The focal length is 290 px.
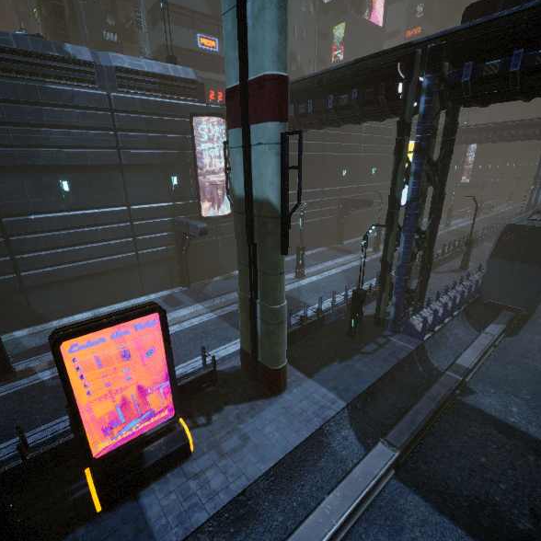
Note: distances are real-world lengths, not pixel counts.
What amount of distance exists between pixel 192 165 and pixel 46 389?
15.0m

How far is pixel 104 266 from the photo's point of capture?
17.5 metres

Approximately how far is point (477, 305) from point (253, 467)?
1743 centimetres

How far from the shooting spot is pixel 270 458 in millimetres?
8513

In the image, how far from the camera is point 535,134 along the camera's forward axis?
31352mm

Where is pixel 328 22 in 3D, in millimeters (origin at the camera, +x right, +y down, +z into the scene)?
(8164, -34876, 42392)

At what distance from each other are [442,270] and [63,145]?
26663 millimetres

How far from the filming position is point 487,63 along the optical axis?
1005 centimetres

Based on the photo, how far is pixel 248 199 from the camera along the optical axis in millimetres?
9163

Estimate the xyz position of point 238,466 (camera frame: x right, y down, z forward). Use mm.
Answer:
(-914, 5610, 8268)

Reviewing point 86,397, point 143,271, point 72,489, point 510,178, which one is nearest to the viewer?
point 72,489

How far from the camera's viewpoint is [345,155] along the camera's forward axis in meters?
29.8

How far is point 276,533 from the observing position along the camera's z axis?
7.53 metres

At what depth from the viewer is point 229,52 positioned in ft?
27.7

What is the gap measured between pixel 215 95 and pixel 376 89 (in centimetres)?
2474

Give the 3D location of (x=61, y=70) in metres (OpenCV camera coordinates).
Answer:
(-10.51, -10.02, 14.69)

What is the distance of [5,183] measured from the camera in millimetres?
13941

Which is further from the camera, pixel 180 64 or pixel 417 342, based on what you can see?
pixel 180 64

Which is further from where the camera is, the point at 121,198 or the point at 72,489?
the point at 121,198

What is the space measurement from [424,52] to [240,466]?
16252 mm

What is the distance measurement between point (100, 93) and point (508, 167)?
83.6 meters

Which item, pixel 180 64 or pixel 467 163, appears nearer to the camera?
pixel 180 64

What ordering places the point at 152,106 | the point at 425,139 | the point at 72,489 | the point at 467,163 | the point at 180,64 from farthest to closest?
the point at 467,163
the point at 180,64
the point at 152,106
the point at 425,139
the point at 72,489
